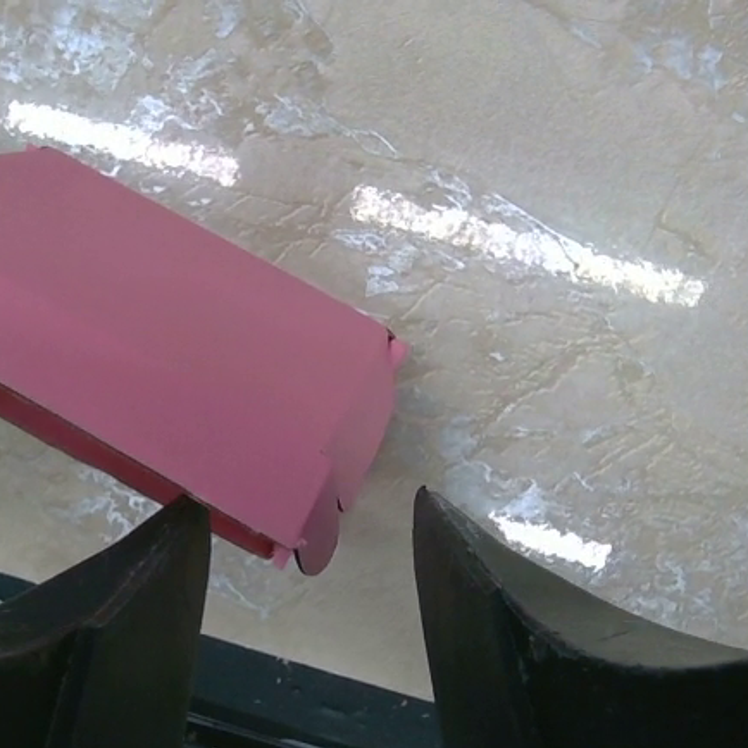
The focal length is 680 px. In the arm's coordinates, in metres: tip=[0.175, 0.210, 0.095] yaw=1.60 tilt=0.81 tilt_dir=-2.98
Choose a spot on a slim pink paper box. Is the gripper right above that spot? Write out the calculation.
Slim pink paper box: at (119, 331)
Spot straight below the gripper: (309, 505)
Error right in the image ≈ -0.036 m
Error up in the image ≈ 0.037 m
Image right, in the arm's axes = (cos(yaw), sin(yaw)) = (cos(1.60), sin(1.60)) = (-0.029, 1.000)
Image up, in the arm's axes = (-sin(yaw), cos(yaw)) = (-1.000, -0.029)
Move = error right · image right + error up · image up = -0.036 · (-0.029, 1.000) + 0.037 · (-1.000, -0.029) = (-0.036, -0.037) m
Target = tip + move = (0.175, 0.210) + (-0.036, -0.037) = (0.139, 0.173) m
Distance to move = √((-0.036)² + (-0.037)²) = 0.052 m
Lined up (within 0.02 m)? 0.052 ≥ 0.02, so no
